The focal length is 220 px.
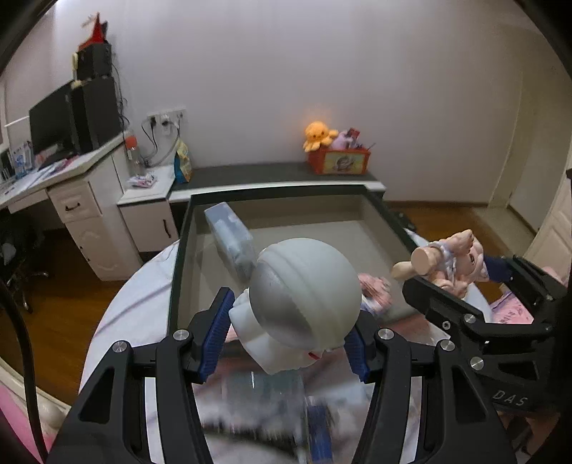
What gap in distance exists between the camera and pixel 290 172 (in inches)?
46.62

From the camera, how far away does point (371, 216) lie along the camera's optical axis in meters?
0.320

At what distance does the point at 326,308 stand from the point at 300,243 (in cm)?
2.5

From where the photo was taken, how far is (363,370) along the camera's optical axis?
0.206 ft

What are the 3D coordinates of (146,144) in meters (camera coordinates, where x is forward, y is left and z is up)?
(1.024, 0.777, 0.524)

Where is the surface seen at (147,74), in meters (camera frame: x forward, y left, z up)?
(0.773, 0.715, 0.864)

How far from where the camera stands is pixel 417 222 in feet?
5.094

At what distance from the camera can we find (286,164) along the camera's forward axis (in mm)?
1257

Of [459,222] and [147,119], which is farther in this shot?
[459,222]

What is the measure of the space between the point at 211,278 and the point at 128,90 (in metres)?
1.266

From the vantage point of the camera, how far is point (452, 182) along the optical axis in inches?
63.85

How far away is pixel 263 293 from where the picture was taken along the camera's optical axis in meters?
0.074

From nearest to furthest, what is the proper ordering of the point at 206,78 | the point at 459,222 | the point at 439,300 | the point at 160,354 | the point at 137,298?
the point at 160,354 < the point at 439,300 < the point at 137,298 < the point at 206,78 < the point at 459,222

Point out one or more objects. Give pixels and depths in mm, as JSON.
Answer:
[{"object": "packet", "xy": [231, 239], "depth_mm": 219}, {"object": "open box", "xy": [361, 214], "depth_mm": 344}]

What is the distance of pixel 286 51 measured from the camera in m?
0.861

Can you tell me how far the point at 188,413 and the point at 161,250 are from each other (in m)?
1.234

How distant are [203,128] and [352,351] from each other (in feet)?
4.161

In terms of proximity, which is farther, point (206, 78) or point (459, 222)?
point (459, 222)
